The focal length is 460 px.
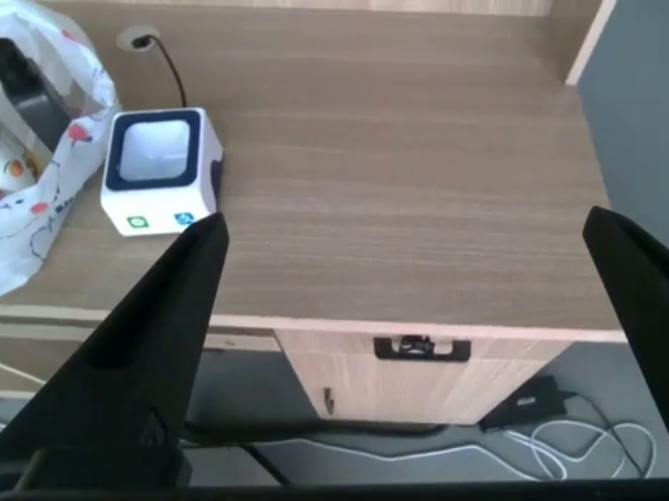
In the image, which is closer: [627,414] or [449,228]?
[449,228]

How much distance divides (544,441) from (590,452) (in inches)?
3.93

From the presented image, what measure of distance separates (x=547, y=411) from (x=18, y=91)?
1.064 meters

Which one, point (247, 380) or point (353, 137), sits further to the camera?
point (247, 380)

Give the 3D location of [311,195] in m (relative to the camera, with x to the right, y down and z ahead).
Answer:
(-0.024, -0.060, 0.498)

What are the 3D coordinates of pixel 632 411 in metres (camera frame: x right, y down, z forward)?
(0.679, 0.369, 0.989)

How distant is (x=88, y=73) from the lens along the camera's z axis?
0.507 m

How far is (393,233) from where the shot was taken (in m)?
0.476

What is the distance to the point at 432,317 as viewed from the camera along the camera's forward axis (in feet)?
1.410

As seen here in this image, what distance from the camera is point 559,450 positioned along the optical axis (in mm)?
961

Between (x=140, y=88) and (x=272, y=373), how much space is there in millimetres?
704

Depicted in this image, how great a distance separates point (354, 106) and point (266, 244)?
0.720 ft

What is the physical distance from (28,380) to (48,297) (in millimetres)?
745

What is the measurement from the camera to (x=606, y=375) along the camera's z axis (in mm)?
1034

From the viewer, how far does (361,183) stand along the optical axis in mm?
508

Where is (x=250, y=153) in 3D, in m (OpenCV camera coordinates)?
(-0.095, -0.111, 0.528)

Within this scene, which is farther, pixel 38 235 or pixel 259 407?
pixel 259 407

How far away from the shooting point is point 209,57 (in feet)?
2.002

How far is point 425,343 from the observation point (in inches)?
19.63

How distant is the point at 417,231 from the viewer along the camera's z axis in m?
0.477

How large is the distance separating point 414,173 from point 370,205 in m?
0.069
